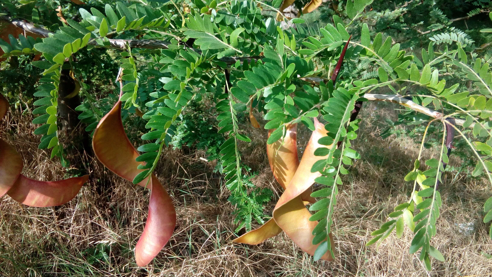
**I want to know how far the twisted seed pod @ column 128, row 169 is from the camera.**
48.3 centimeters

**Can I get the width of the tree branch @ column 396, row 100?**
0.7 centimeters

**Ignore everything else; how wide is the twisted seed pod @ column 128, row 169?**
3.6 centimeters

